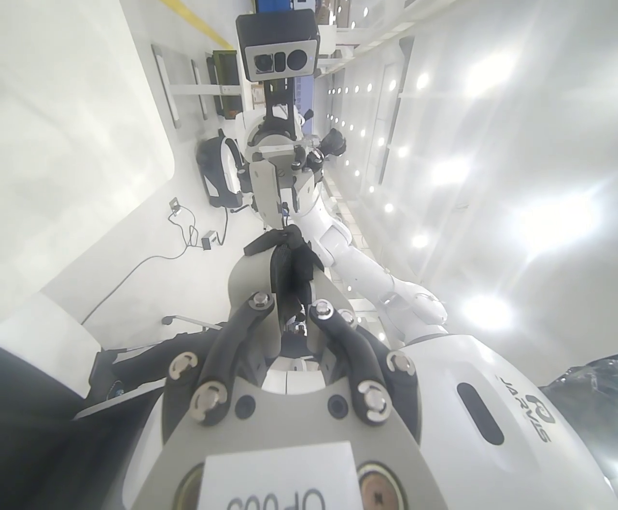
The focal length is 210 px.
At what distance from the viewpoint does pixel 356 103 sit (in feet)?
20.537

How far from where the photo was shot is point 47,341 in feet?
1.696

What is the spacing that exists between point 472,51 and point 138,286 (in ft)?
18.646

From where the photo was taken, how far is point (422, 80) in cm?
440.6

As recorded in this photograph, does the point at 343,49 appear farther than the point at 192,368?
Yes

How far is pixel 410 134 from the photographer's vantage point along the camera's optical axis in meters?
4.808

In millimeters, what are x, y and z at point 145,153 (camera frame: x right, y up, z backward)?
(-288, 190, -408)

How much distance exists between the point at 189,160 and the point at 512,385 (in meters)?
2.318

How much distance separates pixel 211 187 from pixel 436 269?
454.7 cm

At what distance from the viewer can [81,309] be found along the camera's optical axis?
964 mm

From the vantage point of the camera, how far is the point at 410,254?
510.5 cm

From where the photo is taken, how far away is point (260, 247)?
130 mm

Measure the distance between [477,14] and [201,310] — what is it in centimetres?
595.4

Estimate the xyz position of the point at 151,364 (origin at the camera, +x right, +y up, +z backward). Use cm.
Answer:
(-55.0, -41.8, -81.1)

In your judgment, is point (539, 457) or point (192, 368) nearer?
point (192, 368)

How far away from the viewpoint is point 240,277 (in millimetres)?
119

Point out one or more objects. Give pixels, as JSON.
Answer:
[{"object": "zip tie", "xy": [261, 244]}]

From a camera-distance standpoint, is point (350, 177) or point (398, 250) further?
point (350, 177)
